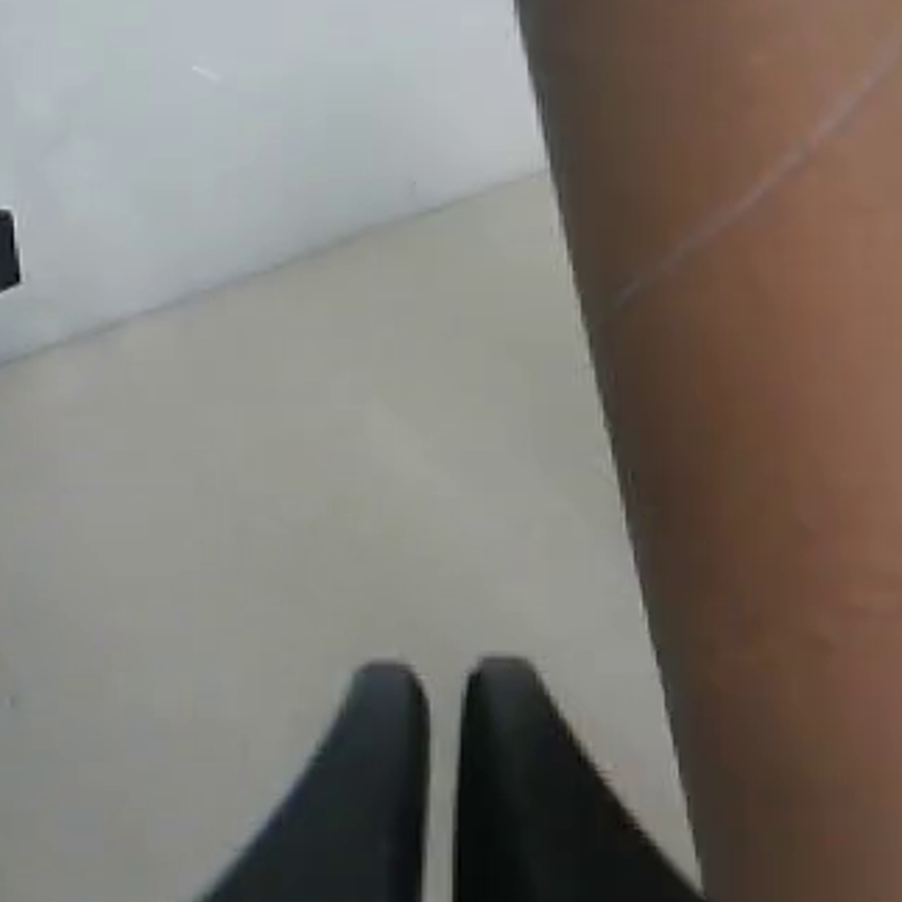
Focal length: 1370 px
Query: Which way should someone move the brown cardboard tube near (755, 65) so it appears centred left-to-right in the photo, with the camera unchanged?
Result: left
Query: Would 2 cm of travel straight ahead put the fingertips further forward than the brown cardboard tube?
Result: no
